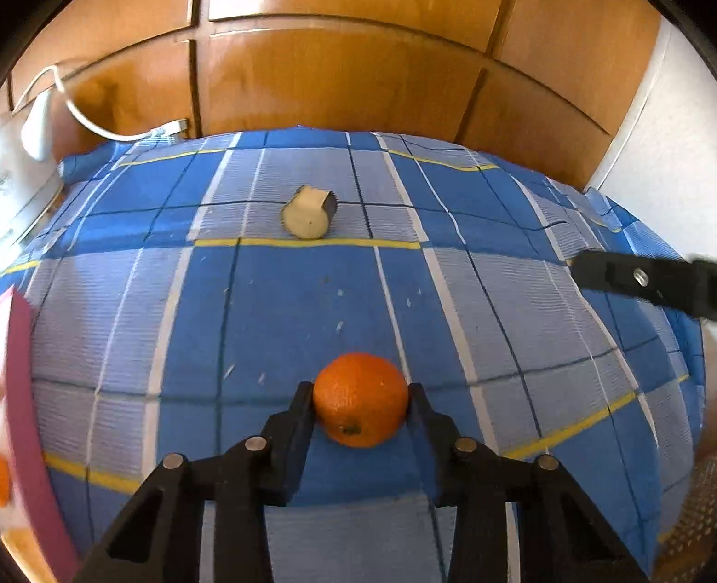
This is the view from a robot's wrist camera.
Q1. how far apart the surface at <370, 338> and the surface at <280, 488>
Answer in a sentence.
A1. As the crow flies, the surface at <370, 338> to the surface at <280, 488> is 4.0 in.

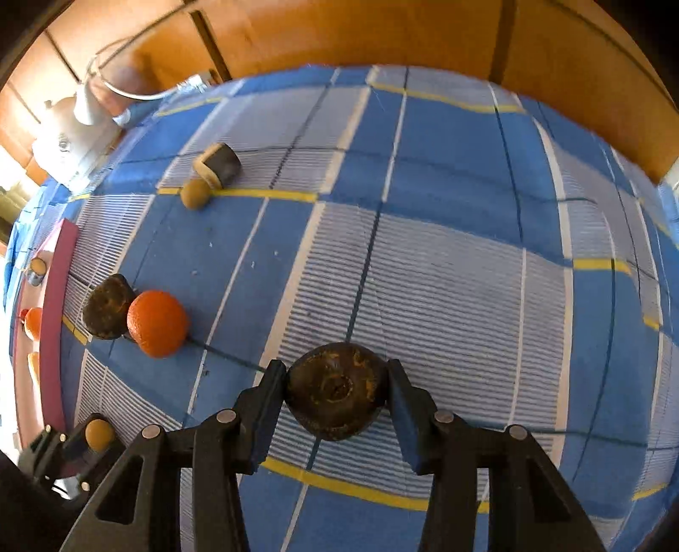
Q2. how far apart the surface at <209, 257> and the surface at <300, 443>
Answer in a sentence.
A2. As the crow flies, the surface at <209, 257> to the surface at <300, 443> is 5.0 in.

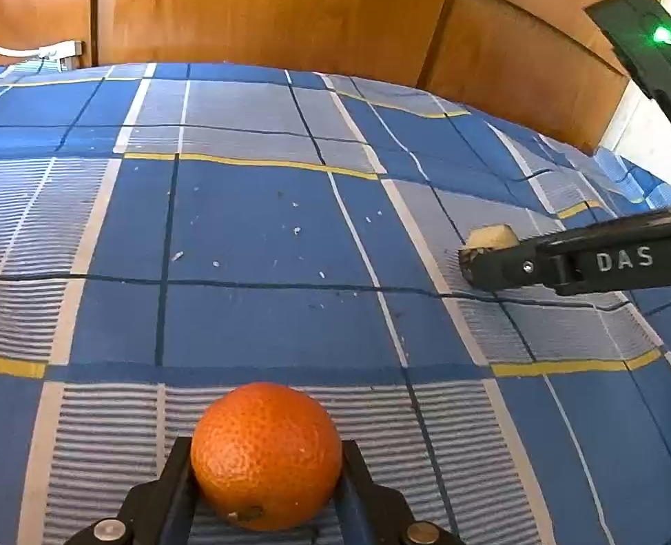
Q3. how far apart the surface at <152, 219> and the surface at <545, 134>
Answer in a sentence.
A3. As the crow flies, the surface at <152, 219> to the surface at <545, 134> is 24.8 in.

